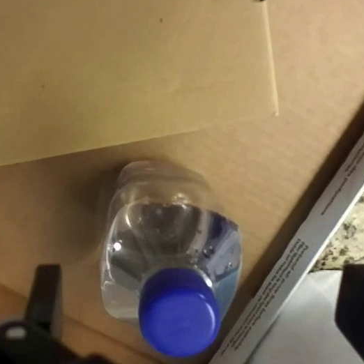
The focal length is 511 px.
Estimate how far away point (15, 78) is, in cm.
29.9
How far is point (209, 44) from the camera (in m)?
0.270
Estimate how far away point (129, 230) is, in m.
0.234
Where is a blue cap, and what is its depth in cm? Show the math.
Pixel: (181, 321)
Edges: (180, 268), (180, 358)
Size in pixels = 358 − 268 = 90 px
Physical size ≈ 3.3 cm
Depth = focal length × physical size / size in pixels = 511 × 3.3 / 90 = 18.7 cm
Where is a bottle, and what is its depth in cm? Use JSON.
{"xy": [160, 238], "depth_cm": 22.3}
